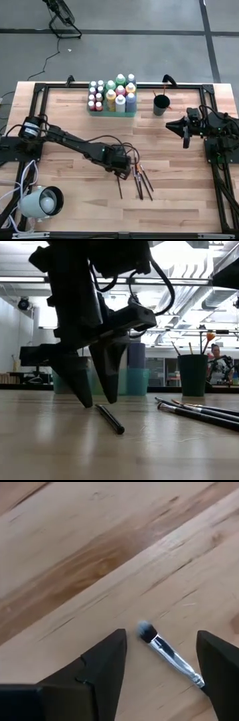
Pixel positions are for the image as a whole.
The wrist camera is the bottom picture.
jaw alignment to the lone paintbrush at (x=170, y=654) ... Right: 0.6cm, down: 1.1cm.
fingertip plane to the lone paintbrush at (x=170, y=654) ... 0.5cm.
